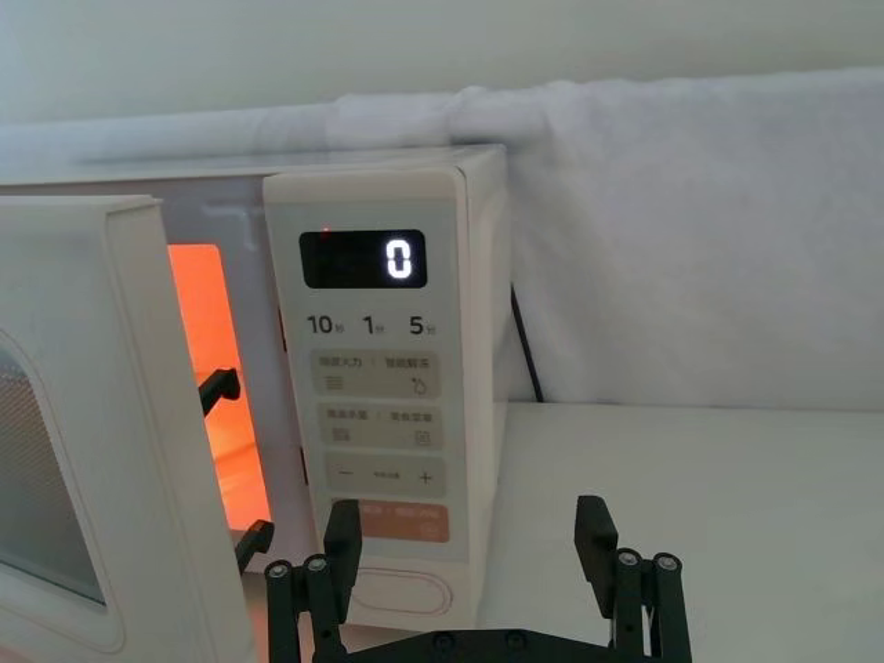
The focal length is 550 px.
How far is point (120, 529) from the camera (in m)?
0.16
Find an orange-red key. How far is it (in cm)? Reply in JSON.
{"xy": [402, 522], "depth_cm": 26.4}
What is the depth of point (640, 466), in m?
0.44
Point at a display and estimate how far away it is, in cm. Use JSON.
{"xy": [362, 257], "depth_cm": 22.0}
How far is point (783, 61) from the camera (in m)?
0.47
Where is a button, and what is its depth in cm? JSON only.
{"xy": [394, 593], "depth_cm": 28.1}
